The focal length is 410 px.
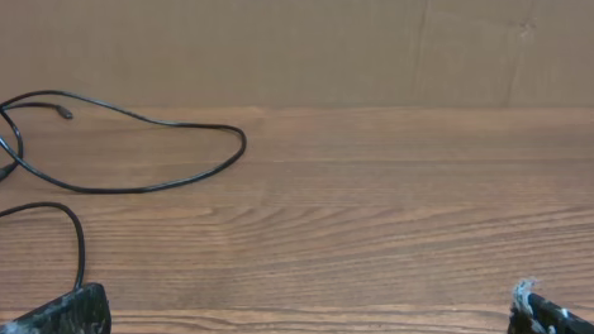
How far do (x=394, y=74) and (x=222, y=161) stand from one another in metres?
0.28

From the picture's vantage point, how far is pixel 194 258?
0.34m

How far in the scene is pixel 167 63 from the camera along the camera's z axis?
59.1cm

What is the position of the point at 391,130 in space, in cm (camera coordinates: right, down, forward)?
(12.7, -4.8, 54.3)

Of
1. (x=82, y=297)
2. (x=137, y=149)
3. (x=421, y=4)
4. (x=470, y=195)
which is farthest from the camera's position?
(x=421, y=4)

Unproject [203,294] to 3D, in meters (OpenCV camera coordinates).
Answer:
(-0.070, 0.095, 0.312)

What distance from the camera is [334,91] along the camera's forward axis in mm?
606

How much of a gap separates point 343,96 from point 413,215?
0.27 m

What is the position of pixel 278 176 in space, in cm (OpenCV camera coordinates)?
(-2.0, 1.0, 45.1)

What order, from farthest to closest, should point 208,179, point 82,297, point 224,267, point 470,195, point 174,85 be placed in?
point 174,85, point 208,179, point 470,195, point 224,267, point 82,297

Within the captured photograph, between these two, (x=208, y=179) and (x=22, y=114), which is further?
(x=22, y=114)

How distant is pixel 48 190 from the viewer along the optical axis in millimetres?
434

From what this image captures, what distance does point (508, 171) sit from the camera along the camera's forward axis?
450 millimetres

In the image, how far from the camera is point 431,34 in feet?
1.85

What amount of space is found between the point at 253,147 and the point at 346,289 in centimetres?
24.7

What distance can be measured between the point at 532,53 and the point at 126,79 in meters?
0.59

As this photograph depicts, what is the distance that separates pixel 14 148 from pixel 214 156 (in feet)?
0.82

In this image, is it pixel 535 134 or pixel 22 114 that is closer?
pixel 535 134

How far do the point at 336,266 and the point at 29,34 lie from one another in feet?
1.75

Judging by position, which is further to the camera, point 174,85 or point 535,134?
point 174,85

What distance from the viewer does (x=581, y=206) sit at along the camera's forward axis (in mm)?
393

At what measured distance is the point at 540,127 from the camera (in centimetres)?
54.8

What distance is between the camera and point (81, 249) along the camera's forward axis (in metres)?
0.35
